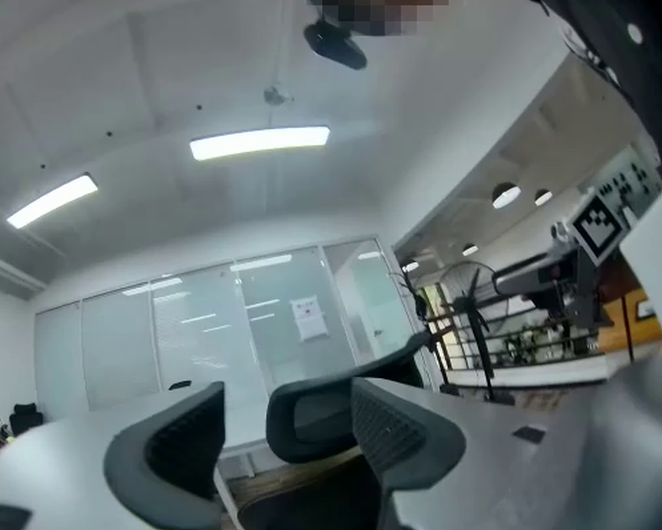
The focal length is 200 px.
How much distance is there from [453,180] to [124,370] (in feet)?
13.340

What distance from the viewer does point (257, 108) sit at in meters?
1.699

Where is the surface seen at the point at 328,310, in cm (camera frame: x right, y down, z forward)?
(-2.3, 50.9, 219.4)

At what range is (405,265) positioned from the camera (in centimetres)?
299.2

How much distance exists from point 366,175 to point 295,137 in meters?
1.695

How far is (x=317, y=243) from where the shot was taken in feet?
8.180

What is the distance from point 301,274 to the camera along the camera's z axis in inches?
89.09

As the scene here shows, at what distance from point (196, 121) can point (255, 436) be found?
3.181 metres

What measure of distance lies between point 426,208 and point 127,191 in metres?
3.663

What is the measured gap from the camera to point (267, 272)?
214.2 centimetres

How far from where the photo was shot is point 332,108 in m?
2.004

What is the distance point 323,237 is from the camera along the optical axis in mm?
2581

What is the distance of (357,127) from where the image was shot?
7.557 ft

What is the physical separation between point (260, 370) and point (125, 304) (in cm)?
167.1

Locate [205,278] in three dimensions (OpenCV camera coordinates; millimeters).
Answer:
(-1338, 134, 1890)

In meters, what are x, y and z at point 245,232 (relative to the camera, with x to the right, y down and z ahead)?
(-1.017, -0.411, 2.275)

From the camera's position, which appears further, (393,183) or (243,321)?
(393,183)

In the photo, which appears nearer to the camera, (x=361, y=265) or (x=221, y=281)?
(x=221, y=281)

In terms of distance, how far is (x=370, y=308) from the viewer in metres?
2.510

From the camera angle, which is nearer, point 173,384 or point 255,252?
point 173,384

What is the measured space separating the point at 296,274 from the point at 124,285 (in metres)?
2.001
